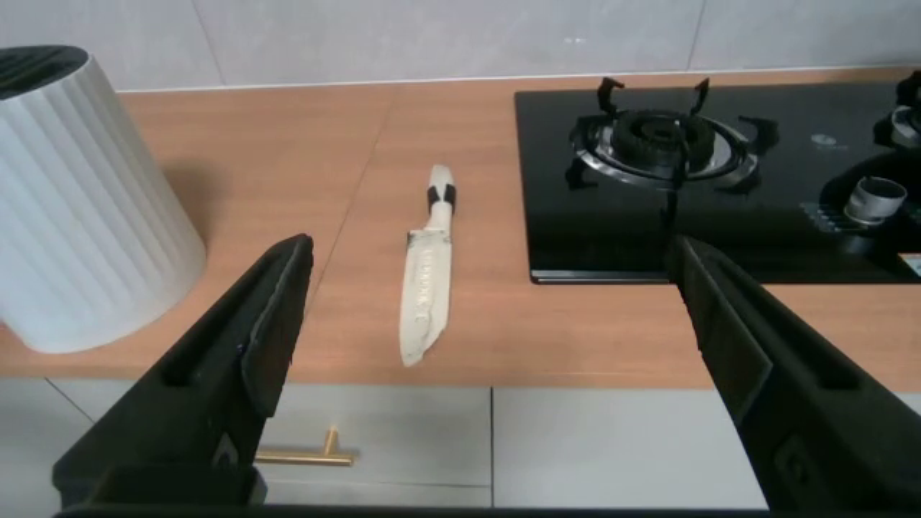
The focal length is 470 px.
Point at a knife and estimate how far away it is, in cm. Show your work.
Pixel: (429, 274)
Endpoints: (404, 263), (450, 267)
Span in pixels = sqrt((450 - 404)^2 + (267 - 263)^2) = 46 px
True span ≈ 4.3 cm
Distance from the camera = focal length * true span / span in pixels = 470 * 4.3 / 46 = 43.9 cm
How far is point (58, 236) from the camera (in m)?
0.330
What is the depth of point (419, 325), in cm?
37.4
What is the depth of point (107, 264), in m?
0.360
